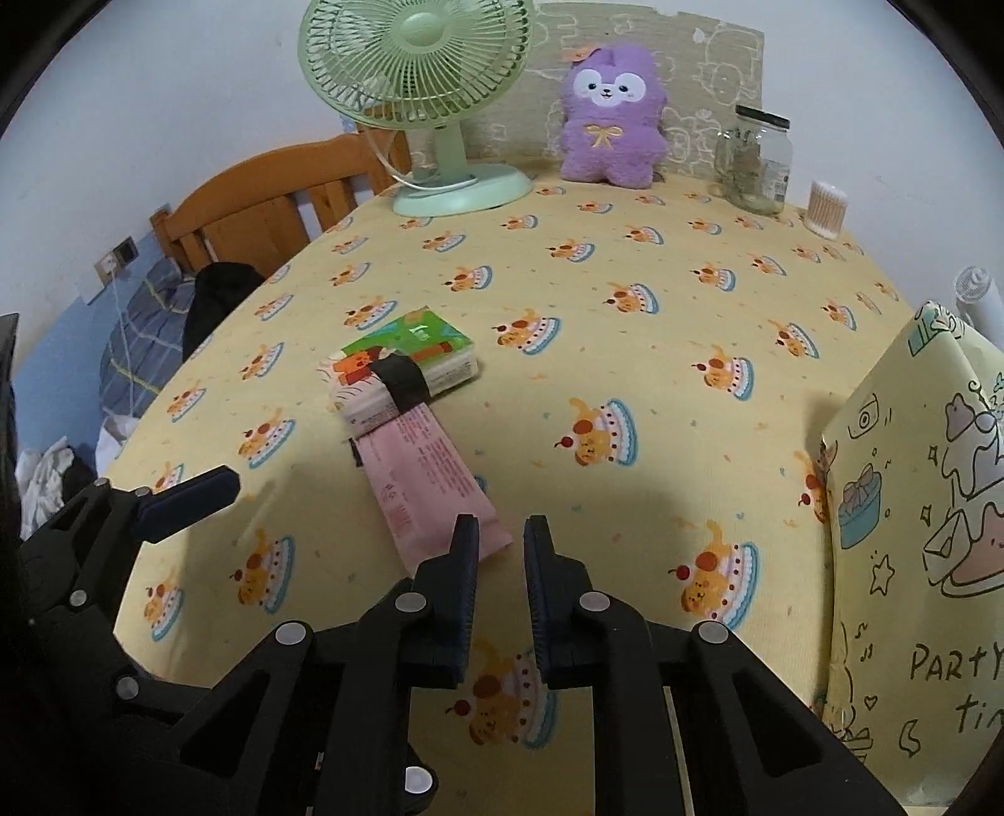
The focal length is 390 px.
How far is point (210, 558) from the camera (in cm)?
14.7
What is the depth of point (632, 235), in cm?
30.0
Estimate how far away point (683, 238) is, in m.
0.29
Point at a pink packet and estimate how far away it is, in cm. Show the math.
Location: (423, 486)
Endpoints: (386, 518), (469, 471)
Apparent span = √((469 − 386)² + (518 − 471)²) = 95 px
Physical span ≈ 3.9 cm
Distance from the camera = focal length × physical span / apparent span = 390 × 3.9 / 95 = 16.0 cm
